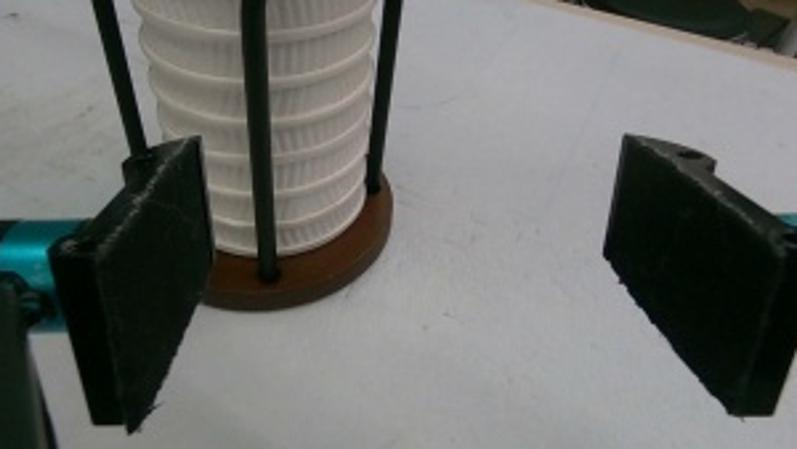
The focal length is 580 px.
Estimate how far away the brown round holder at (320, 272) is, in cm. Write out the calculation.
Physical size ~ 7.5 cm
Opposite edges: (209, 302), (388, 222)
Size in the image = sqrt((388 - 209)**2 + (302 - 222)**2) = 196 px
Distance from the camera = focal length * physical size / size in the image = 580 * 7.5 / 196 = 22.2 cm
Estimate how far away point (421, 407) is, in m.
0.182
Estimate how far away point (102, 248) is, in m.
0.071
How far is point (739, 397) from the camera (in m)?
0.077
